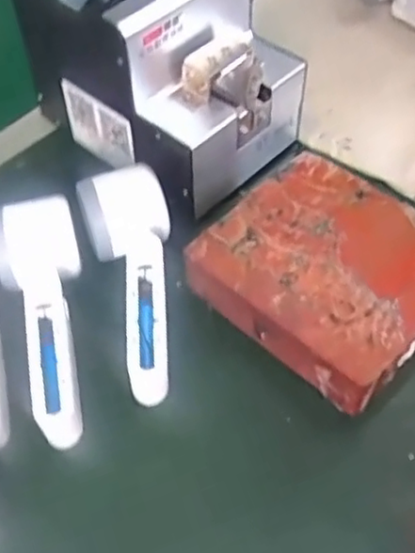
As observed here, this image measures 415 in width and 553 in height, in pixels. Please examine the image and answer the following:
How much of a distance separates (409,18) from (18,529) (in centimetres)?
54.2

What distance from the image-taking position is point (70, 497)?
0.391 metres

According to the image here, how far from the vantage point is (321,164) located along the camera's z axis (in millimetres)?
479

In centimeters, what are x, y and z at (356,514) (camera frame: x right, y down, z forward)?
(8.4, 13.5, 39.3)

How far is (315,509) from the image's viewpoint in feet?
1.300

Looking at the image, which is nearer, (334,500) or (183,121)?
(334,500)

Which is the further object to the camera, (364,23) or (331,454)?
(364,23)

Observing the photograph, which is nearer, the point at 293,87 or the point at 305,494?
the point at 305,494

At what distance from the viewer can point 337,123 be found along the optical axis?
1.831ft

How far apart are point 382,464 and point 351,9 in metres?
0.456

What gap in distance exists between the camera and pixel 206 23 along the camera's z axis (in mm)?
461

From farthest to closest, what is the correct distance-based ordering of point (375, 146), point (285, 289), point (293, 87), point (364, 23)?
point (364, 23) → point (375, 146) → point (293, 87) → point (285, 289)

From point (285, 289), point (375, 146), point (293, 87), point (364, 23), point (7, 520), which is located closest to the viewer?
point (7, 520)

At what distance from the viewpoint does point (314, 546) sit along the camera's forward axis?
390mm

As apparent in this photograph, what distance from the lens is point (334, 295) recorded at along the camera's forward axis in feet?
1.341

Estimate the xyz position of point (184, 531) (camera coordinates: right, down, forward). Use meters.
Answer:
(-0.013, 0.146, 0.392)

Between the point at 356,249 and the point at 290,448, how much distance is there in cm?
12.9

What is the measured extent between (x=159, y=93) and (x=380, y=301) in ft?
0.660

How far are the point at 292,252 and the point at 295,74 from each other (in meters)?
0.140

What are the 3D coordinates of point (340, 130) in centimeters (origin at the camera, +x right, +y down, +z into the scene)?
(10.8, -12.0, 55.4)

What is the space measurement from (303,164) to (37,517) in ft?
0.940

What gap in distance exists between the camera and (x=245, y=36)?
496 mm

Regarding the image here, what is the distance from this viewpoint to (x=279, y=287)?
0.413 m
